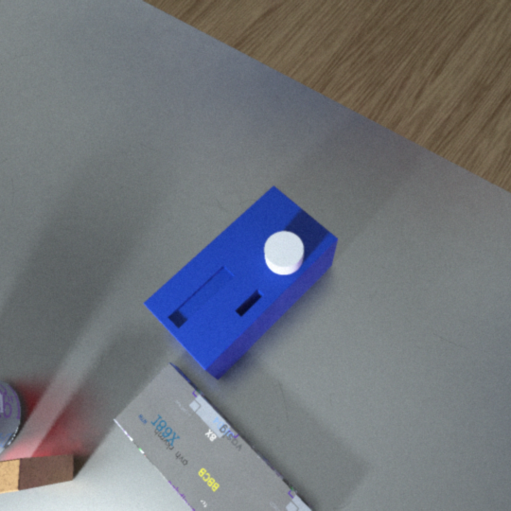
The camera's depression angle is 67°.
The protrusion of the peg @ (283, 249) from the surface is 1.5 cm.
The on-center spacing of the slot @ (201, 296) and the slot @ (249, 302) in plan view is 3.6 cm.
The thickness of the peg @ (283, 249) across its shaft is 2.9 cm.
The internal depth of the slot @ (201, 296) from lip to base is 0.4 cm.
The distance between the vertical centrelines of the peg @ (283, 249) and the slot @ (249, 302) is 4.4 cm.
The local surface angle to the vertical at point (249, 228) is 90°.
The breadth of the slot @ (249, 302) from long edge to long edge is 0.7 cm.
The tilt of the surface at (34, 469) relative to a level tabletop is 90°.
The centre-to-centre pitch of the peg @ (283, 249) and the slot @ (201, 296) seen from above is 6.9 cm.
